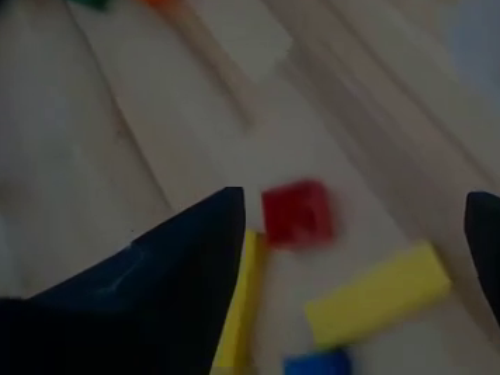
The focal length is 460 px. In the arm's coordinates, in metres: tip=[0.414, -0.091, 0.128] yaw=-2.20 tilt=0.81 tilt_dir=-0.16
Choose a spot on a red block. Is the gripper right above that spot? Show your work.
Red block: pixel (295, 211)
Where the gripper would land: (458, 248)
Offset right in the picture ~ -0.078 m
Offset up in the picture ~ 0.020 m
Picture right, in the arm's axes = (cos(yaw), sin(yaw)) = (cos(-2.20), sin(-2.20)) = (-0.589, -0.808)
Picture up, in the arm's axes = (-sin(yaw), cos(yaw)) = (0.808, -0.589)
Move = offset right * picture right + offset up * picture up = -0.078 * (-0.589, -0.808) + 0.020 * (0.808, -0.589) = (0.062, 0.051) m
Target = tip + move = (0.414, -0.091) + (0.062, 0.051) = (0.476, -0.040) m
Length of the move = sqrt(0.062**2 + 0.051**2) = 0.080 m
Lined up (within 0.02 m)? 0.080 >= 0.02, so no
